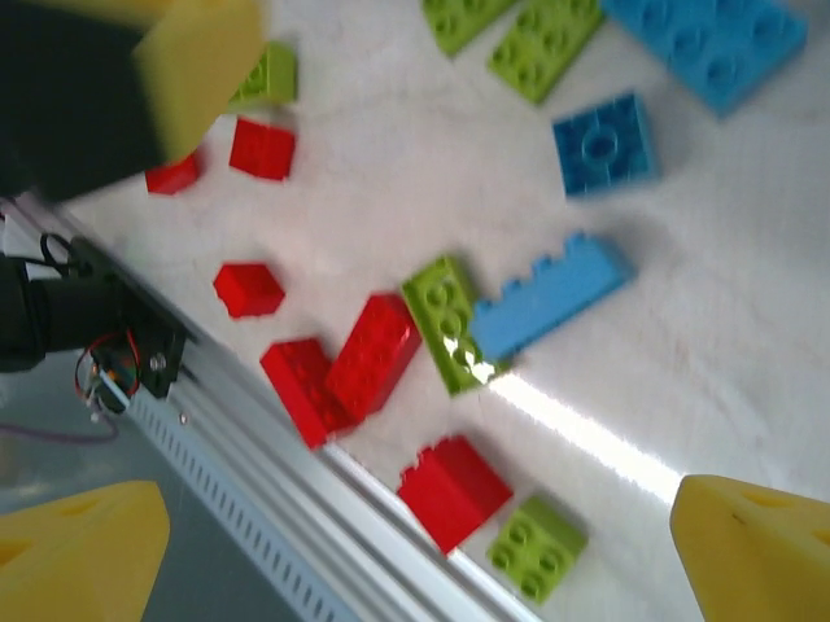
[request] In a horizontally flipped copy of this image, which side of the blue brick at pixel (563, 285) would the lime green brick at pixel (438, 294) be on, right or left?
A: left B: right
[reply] B
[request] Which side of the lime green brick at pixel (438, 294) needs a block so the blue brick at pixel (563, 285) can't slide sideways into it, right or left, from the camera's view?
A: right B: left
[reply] A
